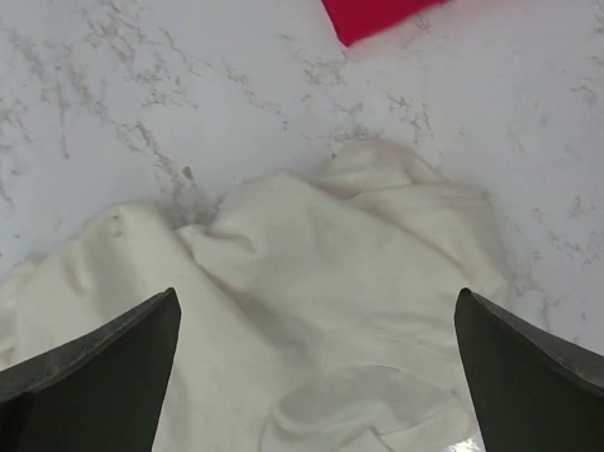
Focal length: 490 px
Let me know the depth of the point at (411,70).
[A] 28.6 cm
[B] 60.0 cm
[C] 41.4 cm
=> [C] 41.4 cm
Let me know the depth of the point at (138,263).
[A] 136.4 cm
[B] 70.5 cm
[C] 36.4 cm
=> [C] 36.4 cm
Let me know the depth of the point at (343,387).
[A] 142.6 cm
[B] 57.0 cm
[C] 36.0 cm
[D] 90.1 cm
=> [C] 36.0 cm
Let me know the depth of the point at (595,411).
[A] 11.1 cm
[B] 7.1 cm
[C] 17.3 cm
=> [B] 7.1 cm
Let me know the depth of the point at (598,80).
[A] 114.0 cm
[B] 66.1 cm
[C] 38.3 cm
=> [C] 38.3 cm
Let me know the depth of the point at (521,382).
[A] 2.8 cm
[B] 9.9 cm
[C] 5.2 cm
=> [B] 9.9 cm
